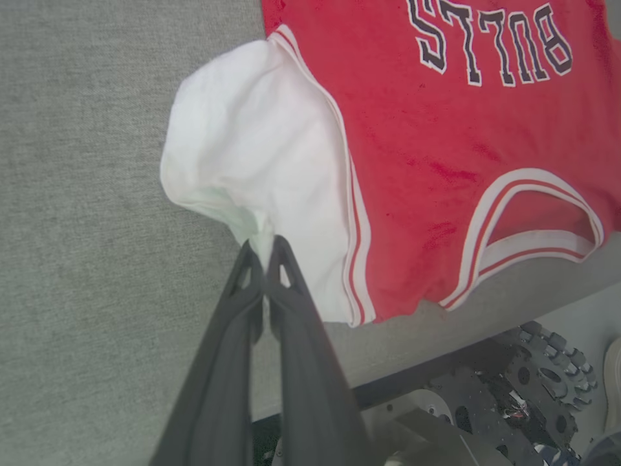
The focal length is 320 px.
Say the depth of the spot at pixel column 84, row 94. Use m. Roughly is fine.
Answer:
Estimated at 0.14 m.
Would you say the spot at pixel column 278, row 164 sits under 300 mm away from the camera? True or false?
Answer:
True.
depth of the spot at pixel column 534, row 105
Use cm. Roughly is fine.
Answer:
Roughly 25 cm from the viewpoint.
